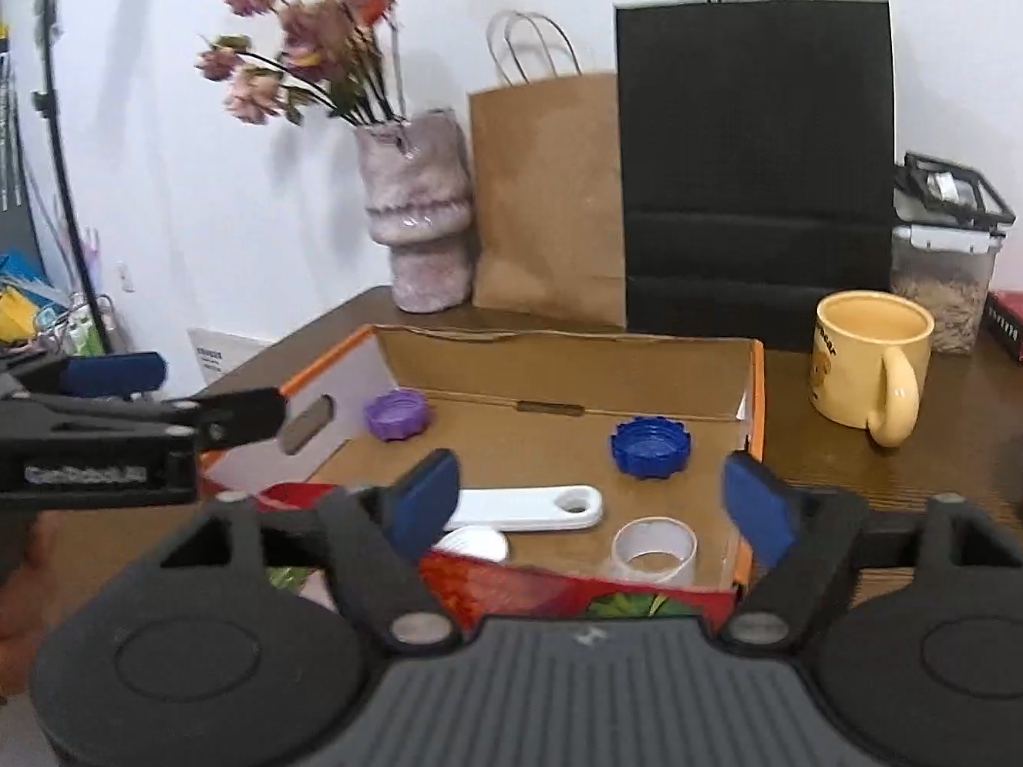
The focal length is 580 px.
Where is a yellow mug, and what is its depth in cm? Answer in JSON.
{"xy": [873, 366], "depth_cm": 36.5}
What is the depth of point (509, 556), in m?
0.30
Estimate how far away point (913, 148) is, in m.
0.50
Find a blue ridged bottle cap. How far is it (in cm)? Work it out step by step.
Position in the image: (651, 445)
Edges: (610, 447), (691, 447)
Size in the image = 691 - 610 = 81 px
True size ≈ 5.3 cm
Distance from the camera = focal length × true size / size in the image = 580 × 5.3 / 81 = 38.0 cm
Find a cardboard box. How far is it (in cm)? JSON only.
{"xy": [560, 377], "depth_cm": 44.3}
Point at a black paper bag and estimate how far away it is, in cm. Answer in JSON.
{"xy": [758, 162], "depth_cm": 46.7}
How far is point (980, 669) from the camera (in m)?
0.04
